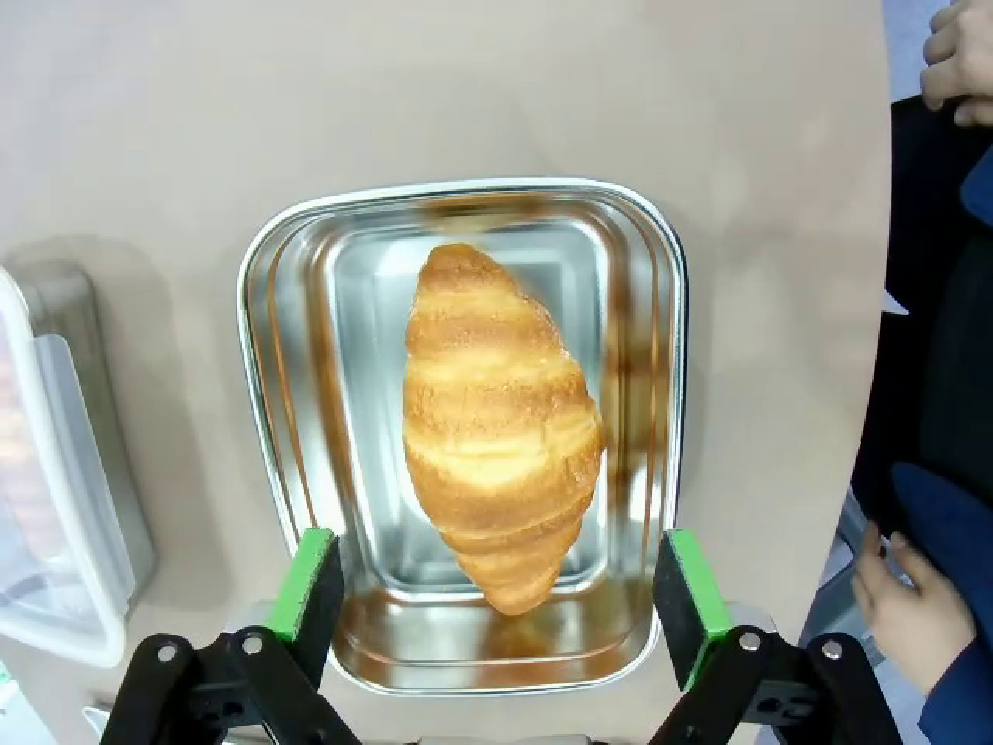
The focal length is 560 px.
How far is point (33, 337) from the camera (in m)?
0.146
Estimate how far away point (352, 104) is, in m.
0.180
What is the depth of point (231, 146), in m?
0.183
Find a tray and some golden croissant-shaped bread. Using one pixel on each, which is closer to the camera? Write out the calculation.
Tray: at (329, 272), depth ≈ 19.1 cm
Golden croissant-shaped bread: at (501, 419), depth ≈ 16.9 cm
Depths: 16.9 < 19.1
Answer: golden croissant-shaped bread
